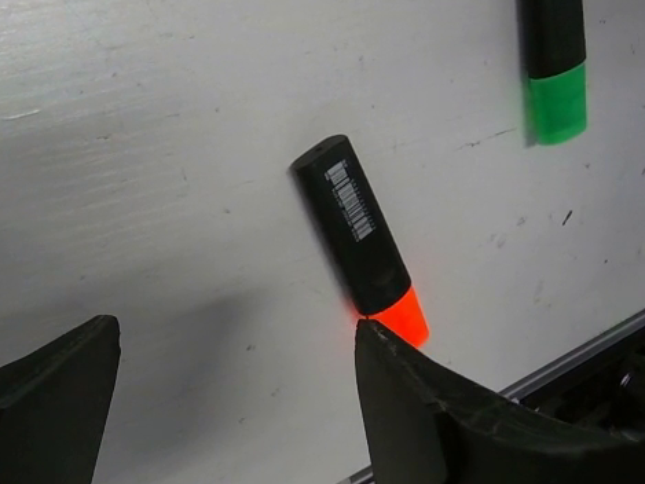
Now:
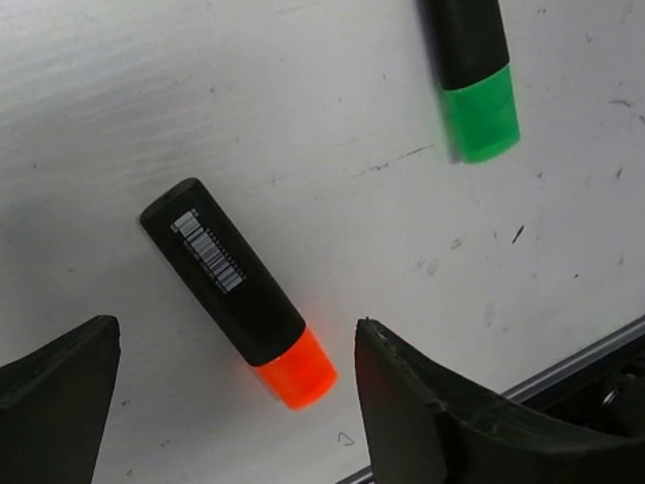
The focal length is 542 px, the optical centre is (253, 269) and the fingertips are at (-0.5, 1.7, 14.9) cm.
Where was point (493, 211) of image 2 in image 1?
[551, 194]
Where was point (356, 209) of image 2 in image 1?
[452, 180]
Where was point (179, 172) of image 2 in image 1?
[327, 129]
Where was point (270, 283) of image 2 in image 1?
[389, 238]
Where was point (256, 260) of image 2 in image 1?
[380, 215]
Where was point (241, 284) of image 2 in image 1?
[371, 234]
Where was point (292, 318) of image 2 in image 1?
[402, 274]
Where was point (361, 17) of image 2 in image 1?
[475, 9]
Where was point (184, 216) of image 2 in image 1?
[336, 166]
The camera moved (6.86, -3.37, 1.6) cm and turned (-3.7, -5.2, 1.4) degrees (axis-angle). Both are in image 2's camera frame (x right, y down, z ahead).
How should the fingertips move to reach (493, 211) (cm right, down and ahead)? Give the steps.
In image 1: (551, 194)
Lens distortion: small
Corrected for the turn = (551, 194) rotated by (3.7, 5.2, -1.4) degrees = (620, 144)
Disparity in x = 620 - 493 = 127 px
Pixels from centre = 620 - 253 = 367 px
Depth = (focal length * move right - pixels from centre * move ahead) / disparity = (542 * 6.86 - 367 * 1.6) / 127 = (3718.12 - 587.2) / 127 = 3130.92 / 127 = 24.7 cm
Right of the camera = (x - centre x) * depth / focal length = (493 - 253) * 24.7 / 542 = 10.9 cm
Down from the camera = (y - centre y) * depth / focal length = (211 - 269) * 24.7 / 542 = -2.6 cm
From the fingertips = (right, down, depth) - fingertips = (10.9, -2.6, 24.7) - (-0.5, 1.7, 14.9) = (11.4, -4.3, 9.8) cm
Between the fingers? no
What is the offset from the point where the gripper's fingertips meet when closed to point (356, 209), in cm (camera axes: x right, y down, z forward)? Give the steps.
In image 1: (452, 180)
Lens distortion: small
Corrected for the turn = (452, 180) rotated by (3.7, 5.2, -1.4) degrees = (510, 134)
Disparity in x = 510 - 356 = 154 px
Pixels from centre = 510 - 253 = 257 px
Depth = (focal length * move right - pixels from centre * move ahead) / disparity = (542 * 6.86 - 257 * 1.6) / 154 = (3718.12 - 411.2) / 154 = 3306.92 / 154 = 21.5 cm
Right of the camera = (x - centre x) * depth / focal length = (356 - 253) * 21.5 / 542 = 4.1 cm
Down from the camera = (y - centre y) * depth / focal length = (209 - 269) * 21.5 / 542 = -2.4 cm
From the fingertips = (right, down, depth) - fingertips = (4.1, -2.4, 21.5) - (-0.5, 1.7, 14.9) = (4.6, -4.1, 6.6) cm
Between the fingers? no
